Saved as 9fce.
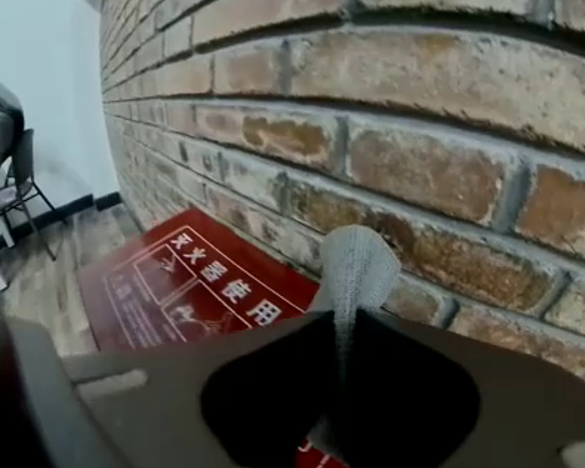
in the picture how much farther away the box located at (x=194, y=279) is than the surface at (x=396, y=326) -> 6.3 inches
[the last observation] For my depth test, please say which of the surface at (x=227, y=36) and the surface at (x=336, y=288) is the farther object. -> the surface at (x=227, y=36)
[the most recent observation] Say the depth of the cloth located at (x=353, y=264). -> 4.2 inches
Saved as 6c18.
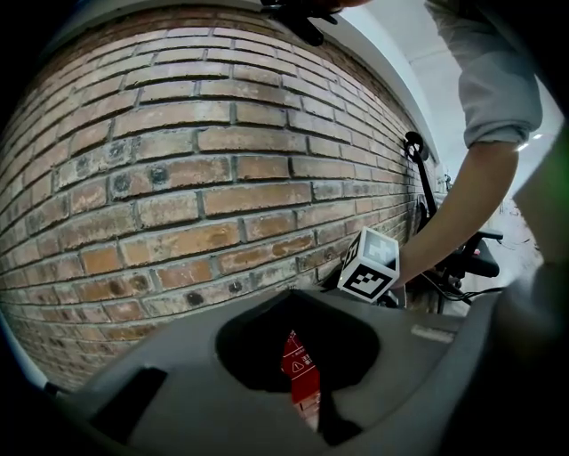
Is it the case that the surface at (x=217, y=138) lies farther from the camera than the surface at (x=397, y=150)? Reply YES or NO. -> NO
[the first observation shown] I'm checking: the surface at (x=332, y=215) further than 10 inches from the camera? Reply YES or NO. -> NO
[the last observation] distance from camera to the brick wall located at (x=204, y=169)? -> 8.0 inches
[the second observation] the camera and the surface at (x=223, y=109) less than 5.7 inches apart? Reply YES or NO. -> NO
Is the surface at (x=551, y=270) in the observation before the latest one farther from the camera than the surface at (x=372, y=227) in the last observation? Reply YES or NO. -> NO
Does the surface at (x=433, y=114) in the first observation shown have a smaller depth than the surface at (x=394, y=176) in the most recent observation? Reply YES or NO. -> YES
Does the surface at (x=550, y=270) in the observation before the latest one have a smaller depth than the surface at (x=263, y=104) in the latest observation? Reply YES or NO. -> YES
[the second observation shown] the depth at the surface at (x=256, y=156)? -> 9.6 inches
